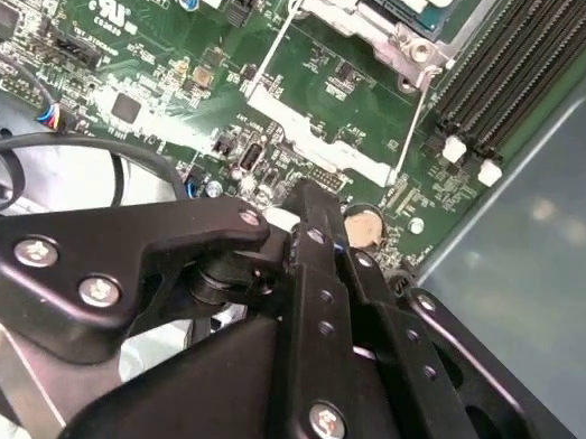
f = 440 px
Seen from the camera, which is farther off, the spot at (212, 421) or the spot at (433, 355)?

The spot at (433, 355).

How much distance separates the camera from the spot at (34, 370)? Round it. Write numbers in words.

Six centimetres.

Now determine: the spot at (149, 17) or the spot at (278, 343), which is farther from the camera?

The spot at (149, 17).

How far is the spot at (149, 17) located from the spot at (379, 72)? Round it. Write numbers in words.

Ten centimetres.

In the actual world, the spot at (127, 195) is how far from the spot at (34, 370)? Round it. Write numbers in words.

Eighteen centimetres.

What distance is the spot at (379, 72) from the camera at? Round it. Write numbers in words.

Nineteen centimetres.

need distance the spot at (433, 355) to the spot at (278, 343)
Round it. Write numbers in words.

Three centimetres.

